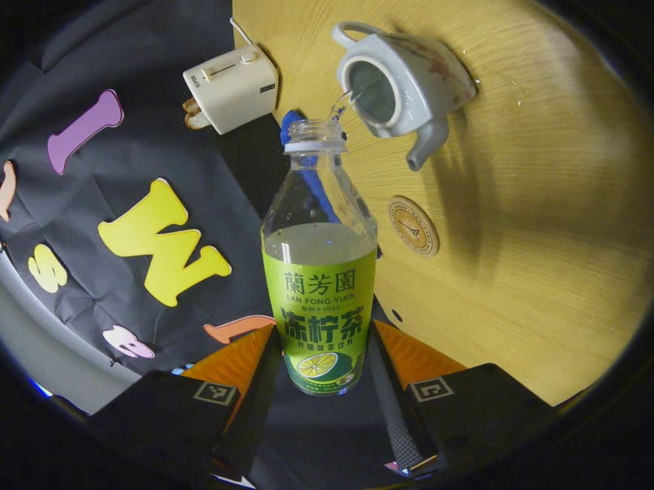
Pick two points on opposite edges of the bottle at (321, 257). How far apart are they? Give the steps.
Physical span ~ 4.8 cm
Edge pixels: (263, 257), (375, 257)
Apparent span = 375 - 263 = 112 px
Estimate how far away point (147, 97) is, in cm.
41.7
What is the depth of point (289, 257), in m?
0.093
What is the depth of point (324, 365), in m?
0.109
